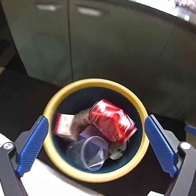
(1) Estimate the real-world distance between the red can at (x=111, y=122) and the small pink-white carton at (x=64, y=126). (Unit: meters) Roughly is fine.
Solution: Around 0.11 m.
(2) So how far away from us is the red can at (x=111, y=122) in this picture, in meters? Roughly is fine.
Solution: 0.29 m from the camera.
(3) How far does the camera sit from the small pink-white carton at (x=64, y=126), in meters? Roughly is fine.
Solution: Maybe 0.30 m.
(4) Compute the depth of the spot at (x=164, y=67) in camera coordinates. (Unit: meters) Roughly is fine.
Solution: Roughly 0.56 m from the viewpoint.
(5) Does the spot at (x=46, y=168) appear deeper in the image than the spot at (x=150, y=42)? (yes/no)
Solution: no
